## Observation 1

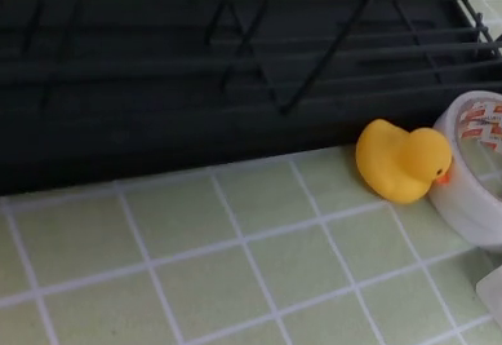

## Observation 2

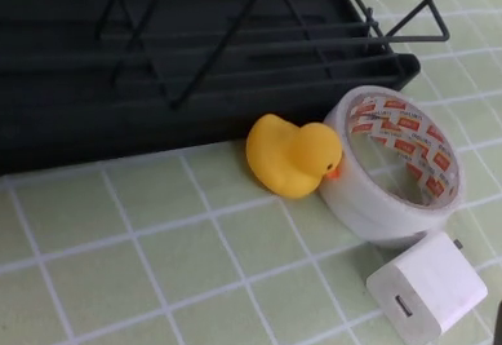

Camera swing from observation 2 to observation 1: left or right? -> Left.
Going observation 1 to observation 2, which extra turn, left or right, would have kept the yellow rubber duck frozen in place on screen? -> Left.
